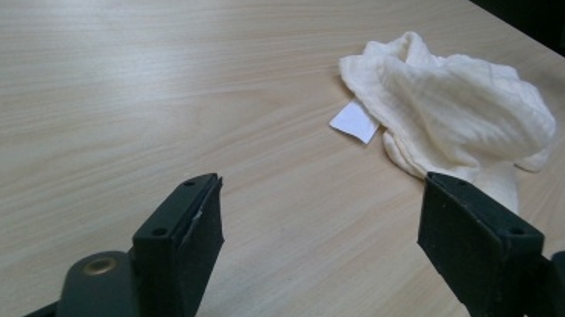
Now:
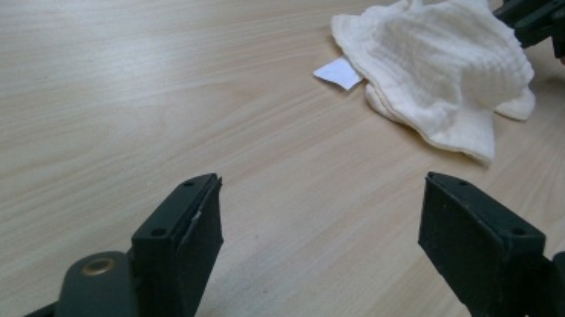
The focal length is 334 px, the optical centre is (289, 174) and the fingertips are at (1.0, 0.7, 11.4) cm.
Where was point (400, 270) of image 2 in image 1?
[404, 278]
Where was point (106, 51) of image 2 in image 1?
[122, 56]
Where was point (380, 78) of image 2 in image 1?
[398, 128]
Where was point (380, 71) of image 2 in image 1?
[396, 121]
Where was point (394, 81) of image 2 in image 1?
[411, 135]
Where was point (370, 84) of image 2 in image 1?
[389, 132]
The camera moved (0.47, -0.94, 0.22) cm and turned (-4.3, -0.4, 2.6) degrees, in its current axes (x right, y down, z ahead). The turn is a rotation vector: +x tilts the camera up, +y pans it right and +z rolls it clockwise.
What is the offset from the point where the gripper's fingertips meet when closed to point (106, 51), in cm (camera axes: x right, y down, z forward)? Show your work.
Match in image 1: (122, 56)
Lens distortion: small, but the shift is too small to rely on once the turn is undone
Depth ≈ 20.6 cm
Right of the camera ≈ -11.4 cm
Down from the camera ≈ -7.7 cm
Offset = (right, down, depth) - fingertips = (-11.4, -7.7, 20.6) - (1.0, 0.7, 11.4) = (-12.4, -8.4, 9.2) cm
Would closing now pinch that exact spot? no
